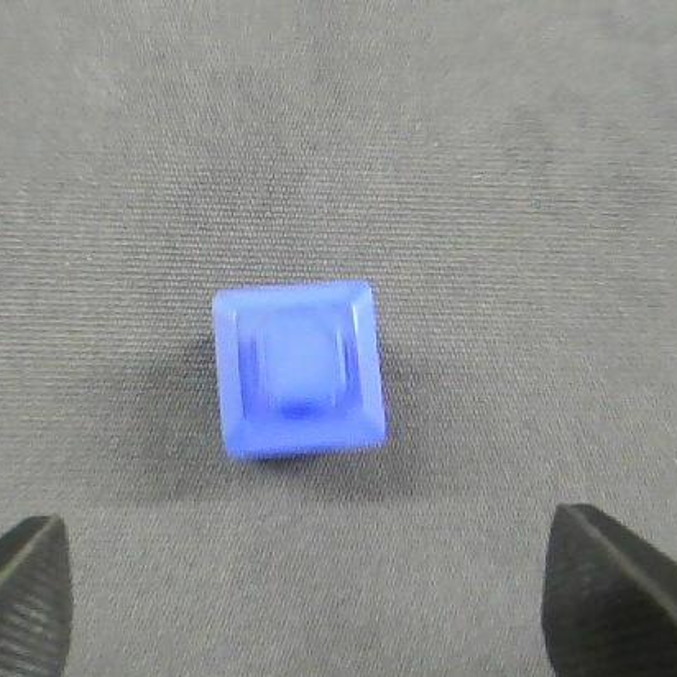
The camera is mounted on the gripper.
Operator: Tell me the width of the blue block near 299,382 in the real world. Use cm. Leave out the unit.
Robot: 4.4
